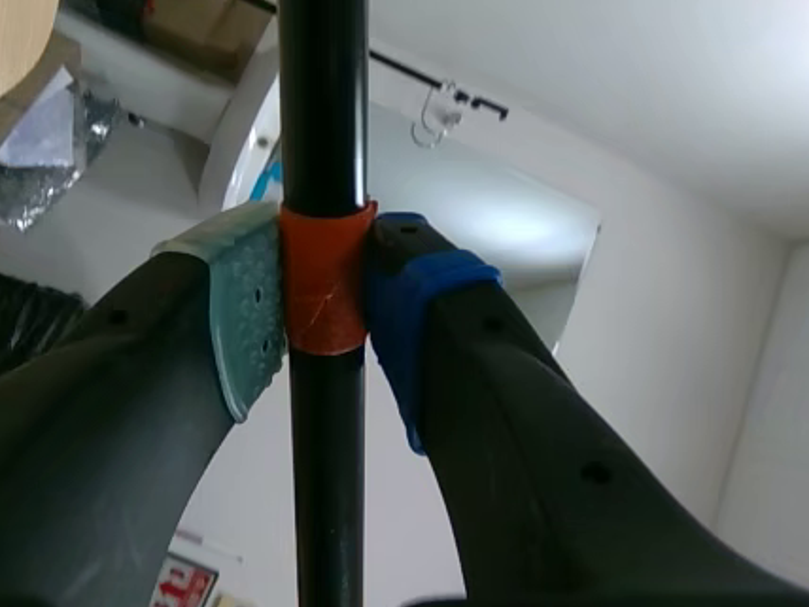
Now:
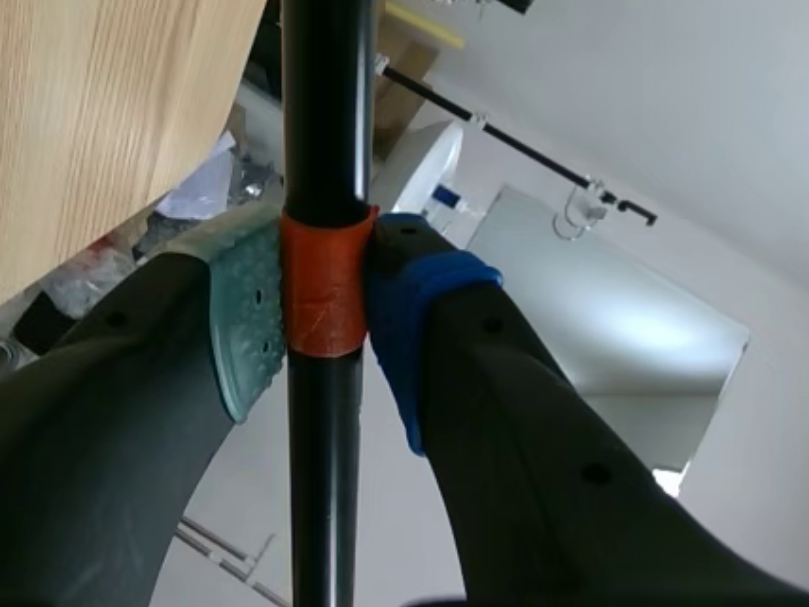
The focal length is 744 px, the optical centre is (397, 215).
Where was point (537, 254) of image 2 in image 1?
[399, 164]
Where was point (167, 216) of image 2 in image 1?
[7, 166]
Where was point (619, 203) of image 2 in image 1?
[471, 101]
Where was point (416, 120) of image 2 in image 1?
[264, 40]
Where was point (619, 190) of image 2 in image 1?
[470, 88]
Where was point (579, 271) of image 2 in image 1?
[441, 176]
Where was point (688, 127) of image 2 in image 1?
[531, 24]
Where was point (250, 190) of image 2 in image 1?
[96, 129]
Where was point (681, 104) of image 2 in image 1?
[522, 2]
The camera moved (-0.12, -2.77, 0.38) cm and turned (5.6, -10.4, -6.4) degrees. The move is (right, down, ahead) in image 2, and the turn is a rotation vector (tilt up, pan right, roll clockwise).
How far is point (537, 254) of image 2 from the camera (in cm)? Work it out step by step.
Same point in image 1: (399, 164)
Lens distortion: small
Without the rotation = (399, 164) rotated by (-5.6, 10.4, 6.4) degrees = (537, 245)
Disparity in y = 245 - 254 = -9 px, too small to triangulate
Estimated depth ≈ 241.5 cm
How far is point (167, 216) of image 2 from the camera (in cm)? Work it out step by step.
Same point in image 1: (7, 166)
Lens distortion: small
Without the rotation = (7, 166) rotated by (-5.6, 10.4, 6.4) degrees = (170, 207)
Disparity in y = 207 - 216 = -9 px, too small to triangulate
Estimated depth ≈ 194.6 cm
